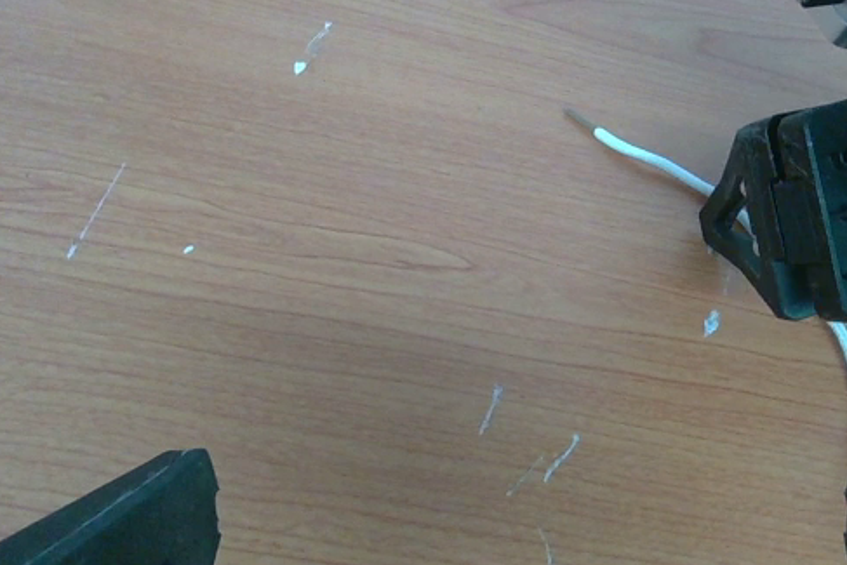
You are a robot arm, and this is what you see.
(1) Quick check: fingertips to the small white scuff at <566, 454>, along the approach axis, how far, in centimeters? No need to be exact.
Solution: about 11 cm
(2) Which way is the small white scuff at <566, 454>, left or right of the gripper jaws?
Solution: right
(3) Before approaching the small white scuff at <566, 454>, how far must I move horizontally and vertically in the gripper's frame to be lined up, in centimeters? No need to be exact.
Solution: 1 cm to the right / 9 cm down
